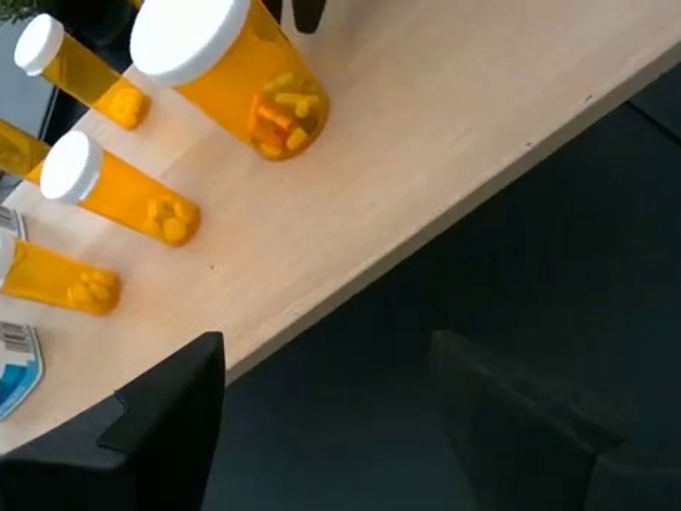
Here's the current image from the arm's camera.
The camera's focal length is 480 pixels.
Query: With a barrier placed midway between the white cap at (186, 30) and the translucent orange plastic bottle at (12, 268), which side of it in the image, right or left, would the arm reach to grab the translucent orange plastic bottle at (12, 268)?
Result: Left.
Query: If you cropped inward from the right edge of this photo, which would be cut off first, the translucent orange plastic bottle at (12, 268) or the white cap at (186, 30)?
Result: The white cap.
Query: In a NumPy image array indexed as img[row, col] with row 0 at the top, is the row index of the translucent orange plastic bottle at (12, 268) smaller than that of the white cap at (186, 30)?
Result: No.
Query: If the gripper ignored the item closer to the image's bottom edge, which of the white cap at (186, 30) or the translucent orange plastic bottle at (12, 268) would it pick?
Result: The white cap.
